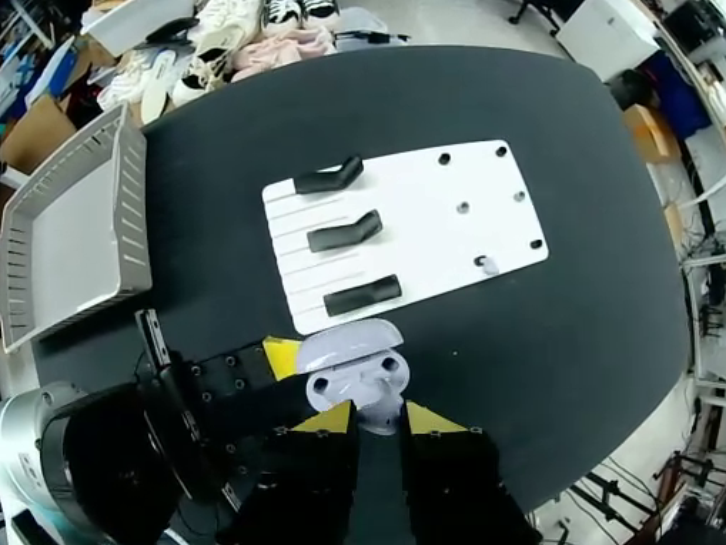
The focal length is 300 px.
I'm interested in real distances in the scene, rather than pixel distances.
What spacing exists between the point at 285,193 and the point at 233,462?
0.254m

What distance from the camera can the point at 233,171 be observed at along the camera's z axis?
31.1cm

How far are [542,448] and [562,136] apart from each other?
1.477 ft

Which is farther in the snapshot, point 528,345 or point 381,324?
point 528,345

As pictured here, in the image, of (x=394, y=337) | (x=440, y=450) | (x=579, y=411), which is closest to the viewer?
(x=440, y=450)

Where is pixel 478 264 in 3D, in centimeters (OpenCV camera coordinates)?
(12.3, -0.9, 30.4)

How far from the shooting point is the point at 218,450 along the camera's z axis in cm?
12.6

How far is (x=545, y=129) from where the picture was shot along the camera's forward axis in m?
0.347

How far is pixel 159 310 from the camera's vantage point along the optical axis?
0.287 m

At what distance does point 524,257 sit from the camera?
310 millimetres

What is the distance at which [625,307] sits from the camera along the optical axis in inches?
12.78

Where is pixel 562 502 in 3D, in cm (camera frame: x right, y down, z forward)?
(102.0, 118.3, 94.7)

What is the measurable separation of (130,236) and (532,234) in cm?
45.8

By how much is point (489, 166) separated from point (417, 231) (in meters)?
0.129

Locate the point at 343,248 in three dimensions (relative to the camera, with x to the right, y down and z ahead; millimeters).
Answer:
(-20, -23, 298)

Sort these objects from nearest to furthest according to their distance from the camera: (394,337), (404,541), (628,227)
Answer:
(394,337) → (404,541) → (628,227)

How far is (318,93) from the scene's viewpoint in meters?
0.330

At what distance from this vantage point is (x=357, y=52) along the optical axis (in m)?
0.343

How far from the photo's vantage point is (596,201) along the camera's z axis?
33.9 centimetres

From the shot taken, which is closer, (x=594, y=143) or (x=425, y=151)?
(x=425, y=151)

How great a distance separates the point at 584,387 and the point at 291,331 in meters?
0.383

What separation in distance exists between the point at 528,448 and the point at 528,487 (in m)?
0.069

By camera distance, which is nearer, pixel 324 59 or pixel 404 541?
pixel 404 541
